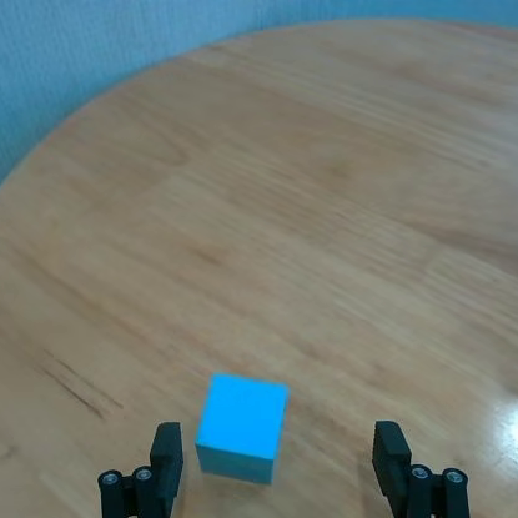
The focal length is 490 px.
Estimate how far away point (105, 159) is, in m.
0.331
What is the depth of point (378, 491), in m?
0.196
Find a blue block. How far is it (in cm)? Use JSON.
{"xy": [244, 411], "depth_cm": 18.5}
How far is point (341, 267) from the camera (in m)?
0.269
